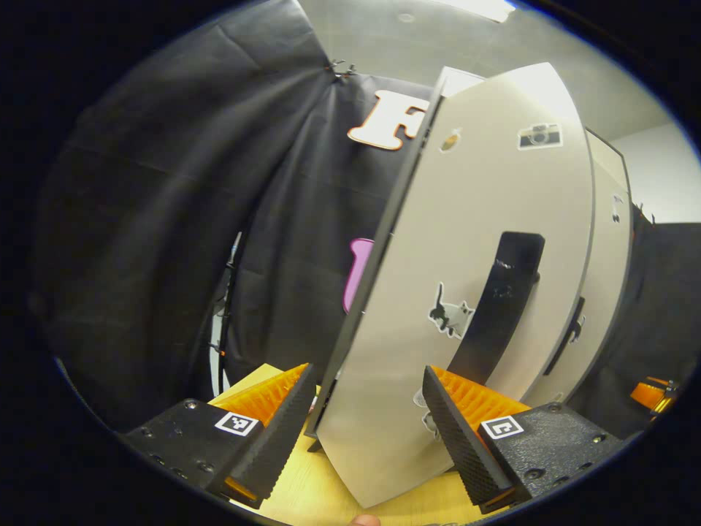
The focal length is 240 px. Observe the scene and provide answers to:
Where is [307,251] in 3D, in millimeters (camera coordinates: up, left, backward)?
(40, 136, -716)

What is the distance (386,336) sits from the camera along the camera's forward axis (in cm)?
26.4

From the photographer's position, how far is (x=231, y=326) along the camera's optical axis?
67.1 cm

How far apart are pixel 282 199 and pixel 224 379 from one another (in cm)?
77.1

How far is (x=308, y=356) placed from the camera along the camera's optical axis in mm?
740

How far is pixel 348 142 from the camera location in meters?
0.675

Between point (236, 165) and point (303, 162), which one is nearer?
point (236, 165)

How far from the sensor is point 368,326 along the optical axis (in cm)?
30.1

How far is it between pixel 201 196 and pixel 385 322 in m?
0.494

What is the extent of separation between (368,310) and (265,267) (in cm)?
47.5

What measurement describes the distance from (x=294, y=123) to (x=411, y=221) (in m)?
0.628

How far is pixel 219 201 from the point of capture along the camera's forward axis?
1.630 feet

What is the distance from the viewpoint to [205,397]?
0.627 metres

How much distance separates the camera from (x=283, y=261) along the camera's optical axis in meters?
0.712

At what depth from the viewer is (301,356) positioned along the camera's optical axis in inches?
29.29

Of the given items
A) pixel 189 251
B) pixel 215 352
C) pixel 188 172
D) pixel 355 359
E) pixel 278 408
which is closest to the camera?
pixel 278 408

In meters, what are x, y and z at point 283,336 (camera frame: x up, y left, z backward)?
(-0.282, 0.234, -0.742)

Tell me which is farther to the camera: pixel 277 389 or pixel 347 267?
pixel 347 267

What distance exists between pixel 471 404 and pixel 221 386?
94.1 centimetres

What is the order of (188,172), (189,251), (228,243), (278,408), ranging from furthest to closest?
(228,243) > (189,251) > (188,172) > (278,408)

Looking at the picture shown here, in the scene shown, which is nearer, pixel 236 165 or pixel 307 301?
pixel 236 165

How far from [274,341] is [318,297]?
256 millimetres

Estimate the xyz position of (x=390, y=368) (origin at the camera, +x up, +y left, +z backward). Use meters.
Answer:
(-0.138, -0.043, -0.240)
